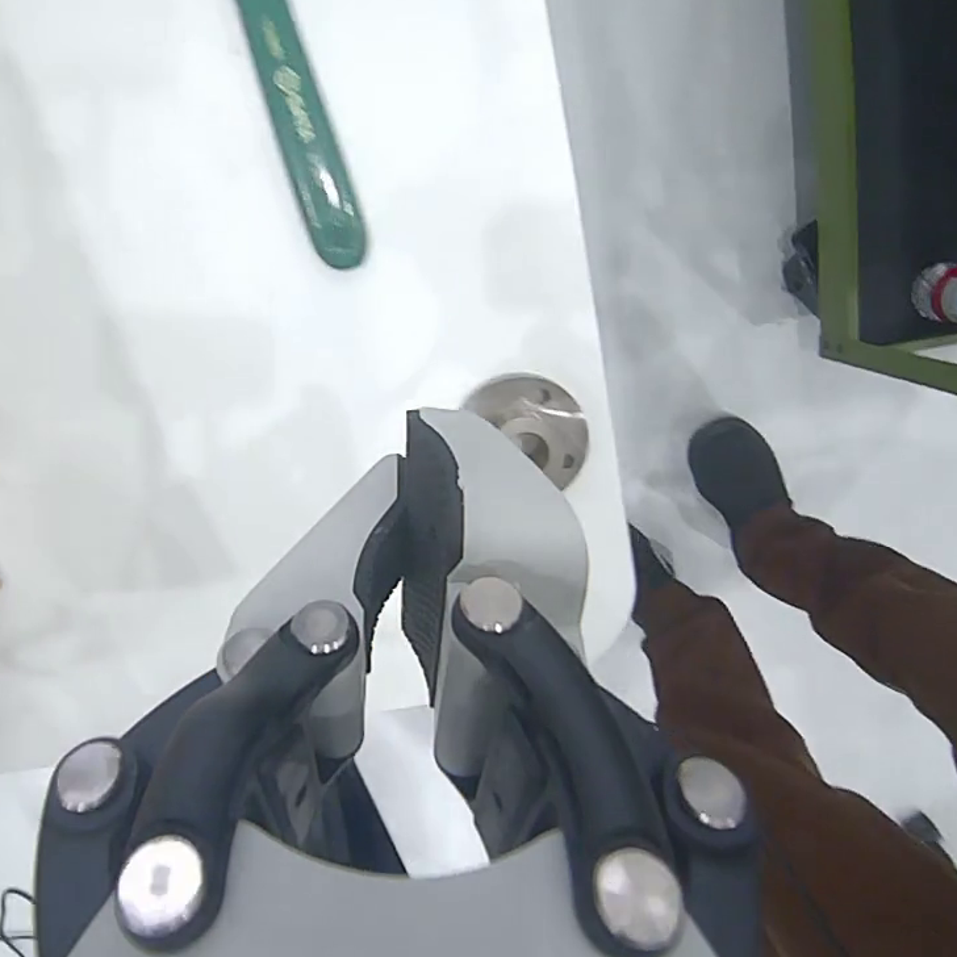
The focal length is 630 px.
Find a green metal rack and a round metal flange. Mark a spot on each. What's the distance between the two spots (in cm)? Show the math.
Green metal rack: pixel (914, 118), depth ≈ 63.6 cm
Round metal flange: pixel (531, 425), depth ≈ 24.0 cm
Offset across the image ≈ 62.8 cm
Depth offset = 63.6 - 24.0 = 39.6 cm
Straight-line distance = √(offset across the image² + depth offset²) = √(62.8² + 39.6²) = 74.2 cm
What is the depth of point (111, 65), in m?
0.224
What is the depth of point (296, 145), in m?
0.223
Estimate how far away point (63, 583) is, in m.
0.298
